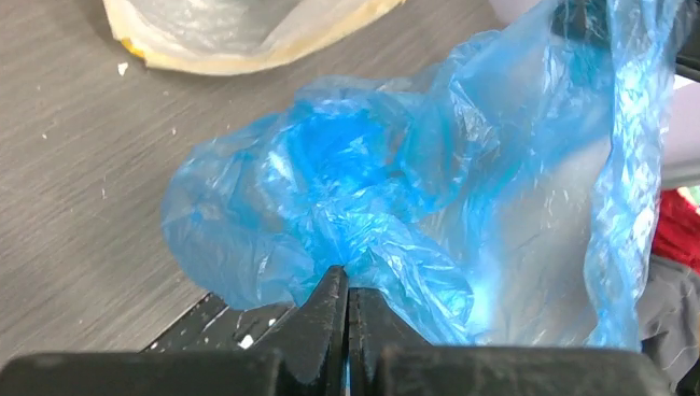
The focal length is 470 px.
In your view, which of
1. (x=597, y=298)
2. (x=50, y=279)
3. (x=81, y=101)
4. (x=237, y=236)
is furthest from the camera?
(x=81, y=101)

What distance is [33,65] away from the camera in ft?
1.158

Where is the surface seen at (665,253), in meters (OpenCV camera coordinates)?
(0.505, 0.089, 0.731)

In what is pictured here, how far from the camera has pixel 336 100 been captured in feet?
0.577

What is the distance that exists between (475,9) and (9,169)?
0.597 m

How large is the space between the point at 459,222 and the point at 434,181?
16mm

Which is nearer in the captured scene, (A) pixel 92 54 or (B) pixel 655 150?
(B) pixel 655 150

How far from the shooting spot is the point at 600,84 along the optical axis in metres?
0.149

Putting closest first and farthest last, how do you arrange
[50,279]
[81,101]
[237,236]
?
[237,236]
[50,279]
[81,101]

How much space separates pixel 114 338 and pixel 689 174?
764 millimetres

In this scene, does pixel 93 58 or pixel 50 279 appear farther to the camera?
pixel 93 58

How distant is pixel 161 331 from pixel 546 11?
35.2 centimetres

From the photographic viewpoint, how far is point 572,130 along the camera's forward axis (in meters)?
0.149

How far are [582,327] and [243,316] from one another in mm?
324

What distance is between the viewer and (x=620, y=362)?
0.108 ft

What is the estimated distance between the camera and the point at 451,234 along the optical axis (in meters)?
0.156

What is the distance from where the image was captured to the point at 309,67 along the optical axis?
496mm

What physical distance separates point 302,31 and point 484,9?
384 millimetres

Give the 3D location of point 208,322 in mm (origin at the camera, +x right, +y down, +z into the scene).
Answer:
(-122, 107, 396)

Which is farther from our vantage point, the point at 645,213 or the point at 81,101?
the point at 81,101

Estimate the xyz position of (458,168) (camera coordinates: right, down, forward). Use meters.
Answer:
(0.037, -0.010, 0.158)

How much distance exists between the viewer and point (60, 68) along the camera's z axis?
0.363 meters

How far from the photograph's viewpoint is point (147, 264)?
376 millimetres
